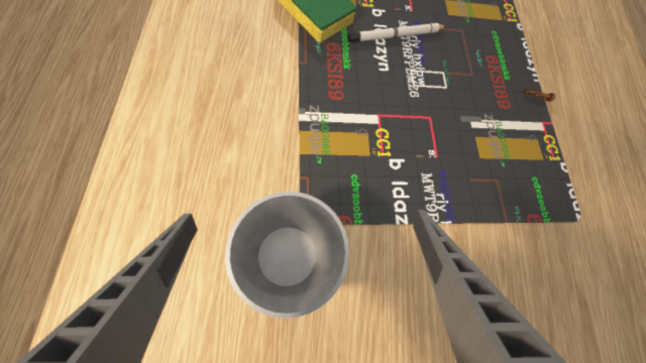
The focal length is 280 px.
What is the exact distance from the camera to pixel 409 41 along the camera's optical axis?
373 mm

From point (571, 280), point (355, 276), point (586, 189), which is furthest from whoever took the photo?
point (586, 189)

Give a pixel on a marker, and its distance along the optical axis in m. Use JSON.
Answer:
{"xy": [394, 32], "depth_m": 0.361}

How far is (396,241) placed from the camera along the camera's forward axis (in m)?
0.287

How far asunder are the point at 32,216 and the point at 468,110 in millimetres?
1514

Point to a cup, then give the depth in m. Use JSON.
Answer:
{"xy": [287, 254], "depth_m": 0.264}

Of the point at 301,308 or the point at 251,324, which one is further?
the point at 251,324

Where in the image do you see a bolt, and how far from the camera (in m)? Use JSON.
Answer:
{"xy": [542, 95], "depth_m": 0.366}

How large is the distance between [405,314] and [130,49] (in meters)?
1.675

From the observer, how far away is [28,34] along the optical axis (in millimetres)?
1302

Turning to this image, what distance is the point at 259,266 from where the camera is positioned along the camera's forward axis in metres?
0.257

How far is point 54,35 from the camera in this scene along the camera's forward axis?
131.9 centimetres

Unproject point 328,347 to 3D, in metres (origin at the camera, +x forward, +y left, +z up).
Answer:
(0.249, -0.005, -0.149)

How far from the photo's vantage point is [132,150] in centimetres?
27.9

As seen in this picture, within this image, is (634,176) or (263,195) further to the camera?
(634,176)

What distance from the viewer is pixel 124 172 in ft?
0.889

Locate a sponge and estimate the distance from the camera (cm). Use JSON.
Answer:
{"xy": [321, 15], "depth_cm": 33.3}

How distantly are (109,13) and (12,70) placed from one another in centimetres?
49.4

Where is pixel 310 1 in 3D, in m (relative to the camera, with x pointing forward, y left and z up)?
(0.337, 0.015, 0.219)

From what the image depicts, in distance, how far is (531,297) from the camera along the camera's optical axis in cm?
28.9

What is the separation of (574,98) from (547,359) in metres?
0.459
